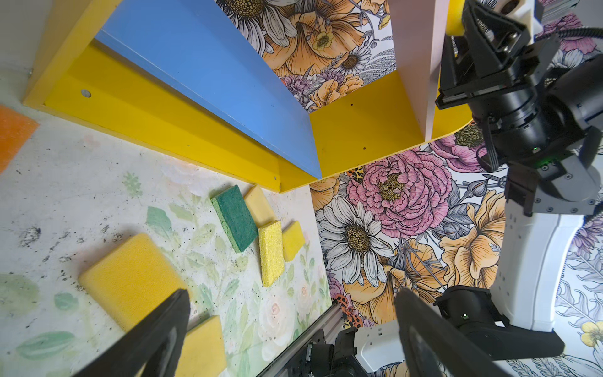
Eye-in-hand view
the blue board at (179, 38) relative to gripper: Left 5.1 in, up 4.6 in, forward 9.1 in
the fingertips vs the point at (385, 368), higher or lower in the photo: Higher
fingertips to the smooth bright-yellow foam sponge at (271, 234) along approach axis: 12.6 in
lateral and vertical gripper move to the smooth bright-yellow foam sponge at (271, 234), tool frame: Left 1.9 in, down 9.0 in
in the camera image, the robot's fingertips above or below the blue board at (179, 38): Below
